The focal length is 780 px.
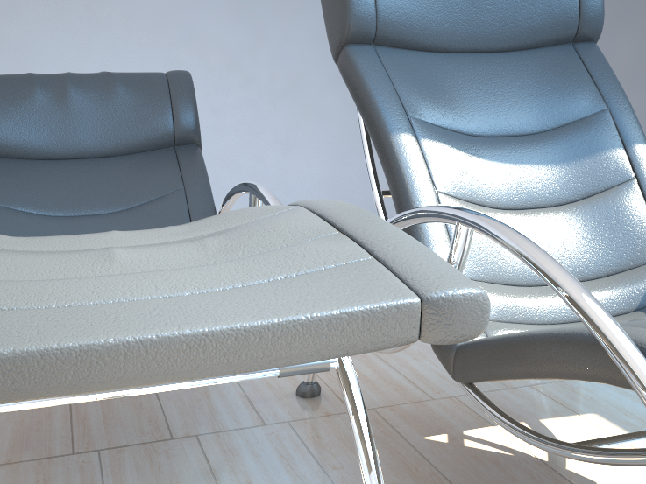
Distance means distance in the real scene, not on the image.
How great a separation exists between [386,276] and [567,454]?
0.61 meters

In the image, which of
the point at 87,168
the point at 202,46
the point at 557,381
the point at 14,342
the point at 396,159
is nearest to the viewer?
the point at 14,342

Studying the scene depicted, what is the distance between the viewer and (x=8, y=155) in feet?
7.11

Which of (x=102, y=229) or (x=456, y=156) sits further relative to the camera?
(x=102, y=229)

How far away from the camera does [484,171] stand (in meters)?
1.78

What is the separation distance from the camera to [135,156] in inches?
89.3

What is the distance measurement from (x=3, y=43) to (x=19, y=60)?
108mm

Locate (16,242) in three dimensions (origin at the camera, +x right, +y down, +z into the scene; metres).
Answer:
(-0.40, 0.00, 1.00)

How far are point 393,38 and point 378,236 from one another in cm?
115

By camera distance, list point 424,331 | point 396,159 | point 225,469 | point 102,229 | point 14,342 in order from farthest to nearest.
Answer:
1. point 102,229
2. point 225,469
3. point 396,159
4. point 424,331
5. point 14,342

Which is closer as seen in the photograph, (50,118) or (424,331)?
(424,331)

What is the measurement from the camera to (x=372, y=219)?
95 cm

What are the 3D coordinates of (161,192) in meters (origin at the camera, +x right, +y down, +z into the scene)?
(-0.44, -0.14, 2.12)

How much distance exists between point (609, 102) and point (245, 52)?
8.52 ft

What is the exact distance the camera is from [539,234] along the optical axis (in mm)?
1747

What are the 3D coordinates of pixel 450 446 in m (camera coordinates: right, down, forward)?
(0.32, 0.51, 1.93)

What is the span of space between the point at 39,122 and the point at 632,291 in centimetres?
163

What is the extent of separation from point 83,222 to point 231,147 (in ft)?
7.52

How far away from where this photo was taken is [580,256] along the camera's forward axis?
175cm

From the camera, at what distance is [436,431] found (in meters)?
2.01

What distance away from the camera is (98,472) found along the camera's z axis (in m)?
1.82

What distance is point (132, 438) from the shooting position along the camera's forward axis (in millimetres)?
1997

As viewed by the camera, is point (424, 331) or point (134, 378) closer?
point (134, 378)
